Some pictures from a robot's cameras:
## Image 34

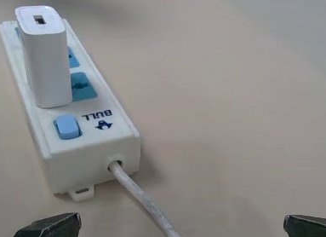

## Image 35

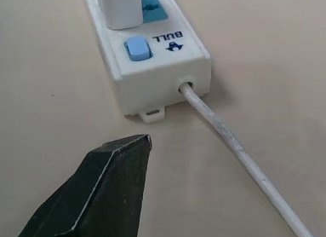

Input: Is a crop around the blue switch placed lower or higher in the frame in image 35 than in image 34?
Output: higher
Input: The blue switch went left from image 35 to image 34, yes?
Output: yes
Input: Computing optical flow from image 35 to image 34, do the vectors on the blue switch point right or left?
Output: left
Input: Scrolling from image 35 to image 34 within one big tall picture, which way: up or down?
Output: up
